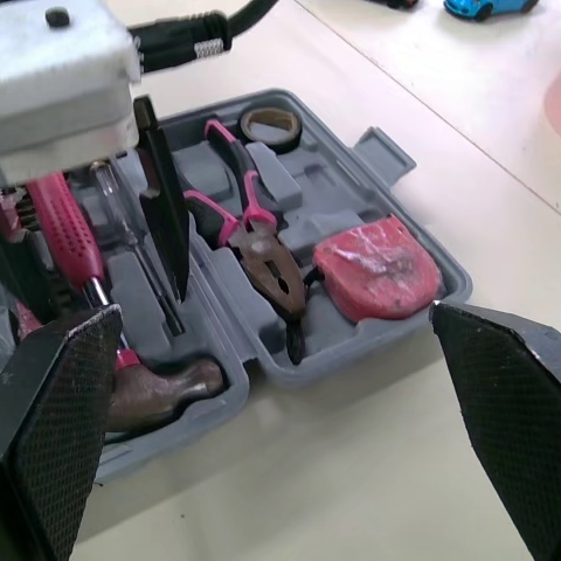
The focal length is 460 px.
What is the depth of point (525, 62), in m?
0.398
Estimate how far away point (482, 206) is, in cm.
28.8
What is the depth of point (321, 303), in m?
0.233
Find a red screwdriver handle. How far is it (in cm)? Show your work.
Location: (71, 246)
Opposite edges: (46, 239), (85, 222)
Size in the image = √((85 − 46)² + (239 − 222)²) = 43 px
Physical size ≈ 2.3 cm
Distance = focal length × physical size / size in the image = 460 × 2.3 / 43 = 24.6 cm
